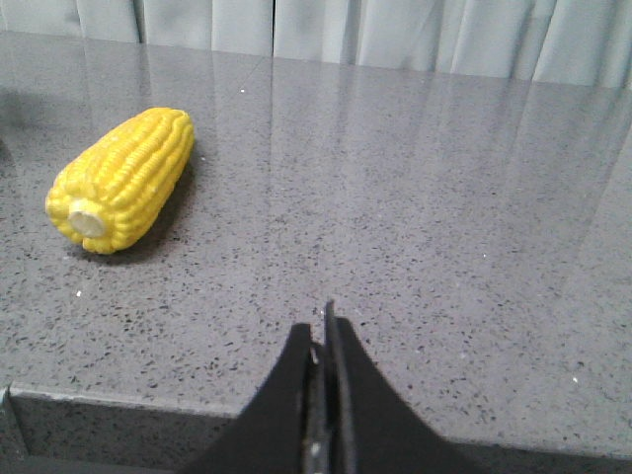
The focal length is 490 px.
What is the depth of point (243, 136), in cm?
42.7
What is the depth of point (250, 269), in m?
0.258
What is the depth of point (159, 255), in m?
0.262
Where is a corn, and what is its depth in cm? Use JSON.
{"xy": [109, 197], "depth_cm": 23.5}
